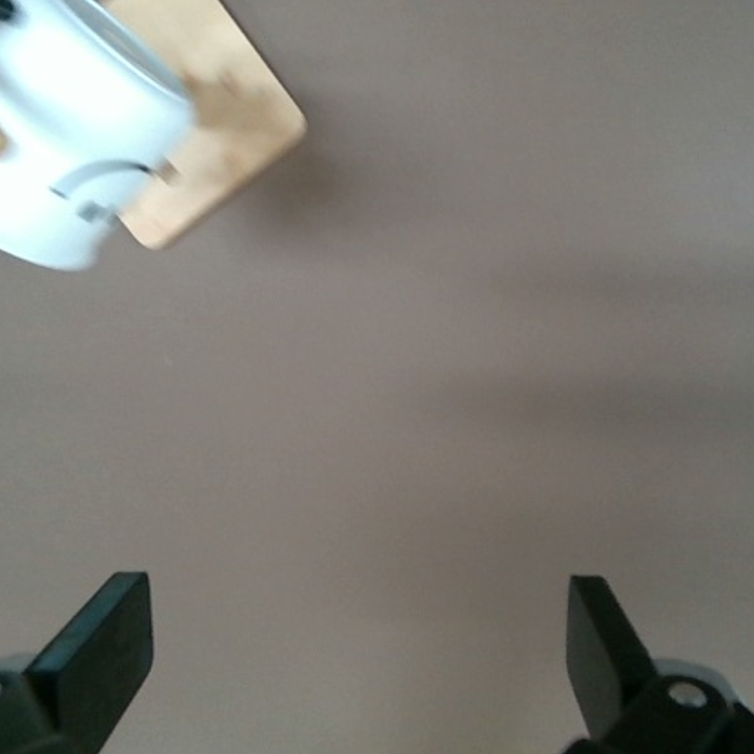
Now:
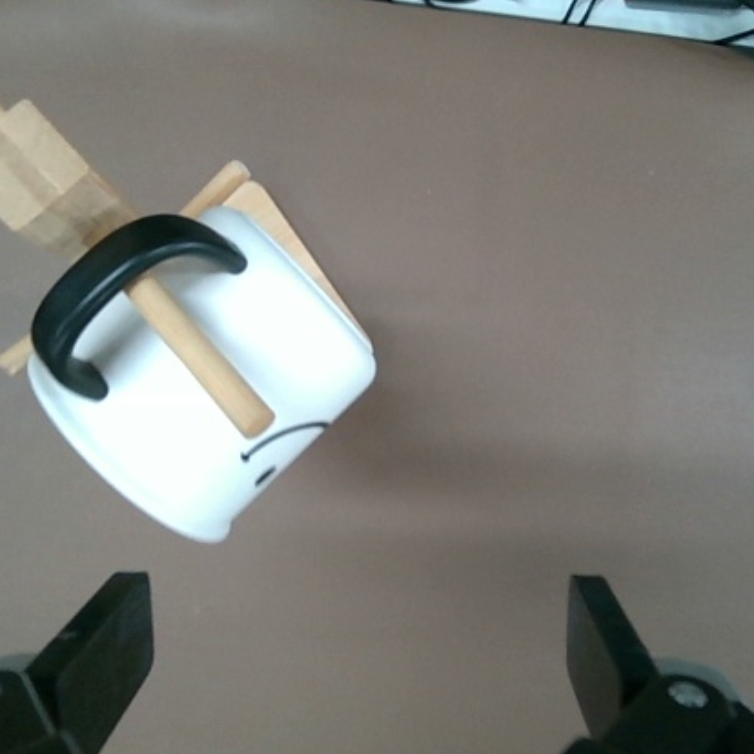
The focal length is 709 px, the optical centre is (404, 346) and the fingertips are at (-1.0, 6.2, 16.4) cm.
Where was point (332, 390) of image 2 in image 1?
[134, 133]
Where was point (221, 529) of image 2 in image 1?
[68, 258]
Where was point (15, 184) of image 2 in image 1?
out of view
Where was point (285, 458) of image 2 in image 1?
[111, 197]
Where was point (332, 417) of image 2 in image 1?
[148, 161]
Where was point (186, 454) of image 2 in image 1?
[4, 190]
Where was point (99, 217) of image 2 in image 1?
out of view
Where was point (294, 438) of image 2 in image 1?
[115, 179]
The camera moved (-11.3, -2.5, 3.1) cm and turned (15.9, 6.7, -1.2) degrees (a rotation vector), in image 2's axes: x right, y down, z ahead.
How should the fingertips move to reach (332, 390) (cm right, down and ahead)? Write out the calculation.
In image 1: (134, 133)
Lens distortion: small
Without the rotation = (134, 133) rotated by (-15.9, -6.7, 1.2) degrees = (51, 324)
Disparity in x = 51 − 332 = -281 px
Pixels from centre = 51 − 404 = -353 px
Depth = (focal length × move right − pixels from centre × move ahead) ÷ disparity = (709 × (-11.3) − (-353) × 3.1) ÷ (-281) = (-8011.7 − (-1094.3)) ÷ (-281) = -6917.4 ÷ (-281) = 24.6 cm
Right of the camera = (x − centre x) × depth ÷ focal length = (332 − 404) × 24.6 ÷ 709 = -2.5 cm
Down from the camera = (y − centre y) × depth ÷ focal length = (390 − 346) × 24.6 ÷ 709 = 1.5 cm
Offset = (right, down, depth) − fingertips = (-2.5, 1.5, 24.6) − (-1.0, 6.2, 16.4) = (-1.5, -4.7, 8.2) cm
Between the fingers? no
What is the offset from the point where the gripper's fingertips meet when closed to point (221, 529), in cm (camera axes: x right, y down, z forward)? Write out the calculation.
In image 1: (68, 258)
Lens distortion: small
Without the rotation = (68, 258) rotated by (-15.9, -6.7, 1.2) degrees = (-42, 449)
Disparity in x = -42 − 221 = -263 px
Pixels from centre = -42 − 404 = -446 px
Depth = (focal length × move right − pixels from centre × move ahead) ÷ disparity = (709 × (-11.3) − (-446) × 3.1) ÷ (-263) = (-8011.7 − (-1382.6)) ÷ (-263) = -6629.1 ÷ (-263) = 25.2 cm
Right of the camera = (x − centre x) × depth ÷ focal length = (221 − 404) × 25.2 ÷ 709 = -6.5 cm
Down from the camera = (y − centre y) × depth ÷ focal length = (529 − 346) × 25.2 ÷ 709 = 6.5 cm
Offset = (right, down, depth) − fingertips = (-6.5, 6.5, 25.2) − (-1.0, 6.2, 16.4) = (-5.5, 0.3, 8.8) cm
Between the fingers? no
